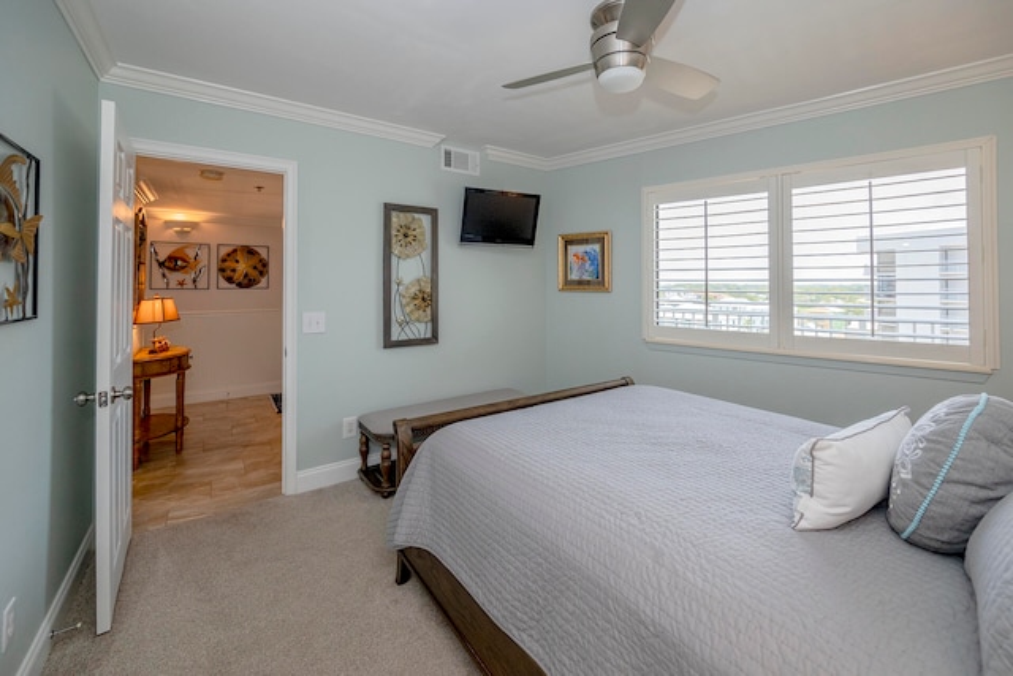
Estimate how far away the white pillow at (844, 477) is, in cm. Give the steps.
Opposite edges: (908, 408), (794, 529)
Actual size: about 40.9 cm
Size in pixels = sqrt((908 - 794)^2 + (529 - 408)^2) = 166 px
Focal length: about 460 px
Depth = focal length * actual size / size in pixels = 460 * 40.9 / 166 = 113.3 cm
